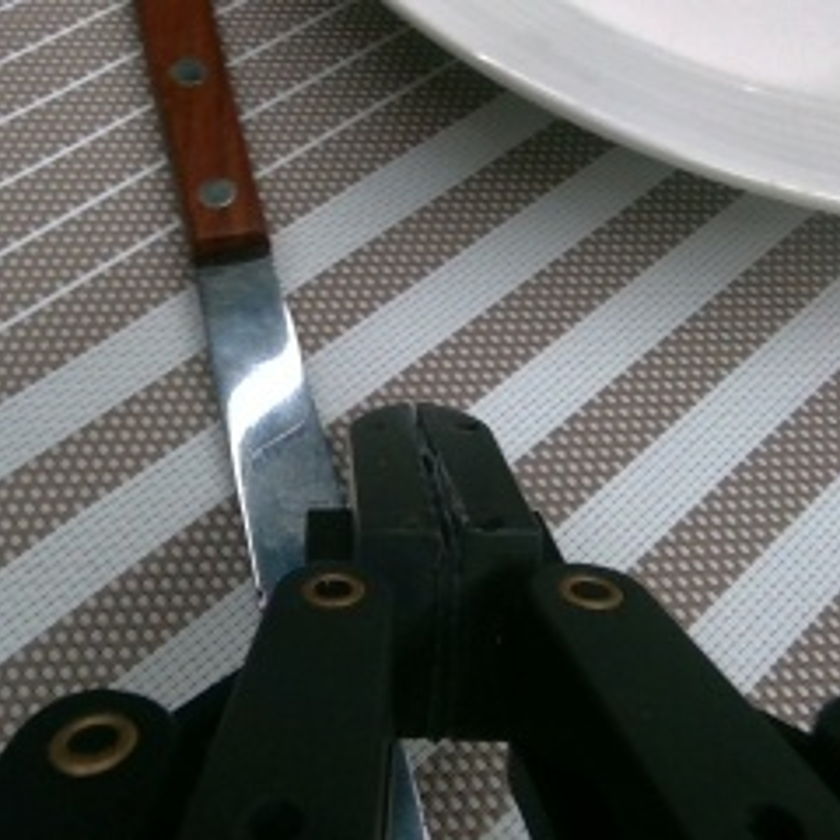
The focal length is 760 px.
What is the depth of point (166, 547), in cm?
11.0
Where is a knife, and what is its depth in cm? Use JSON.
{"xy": [288, 484], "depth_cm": 11.0}
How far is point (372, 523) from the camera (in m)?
0.077
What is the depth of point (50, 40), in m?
0.146
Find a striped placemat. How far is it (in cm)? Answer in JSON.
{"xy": [771, 379], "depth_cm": 12.6}
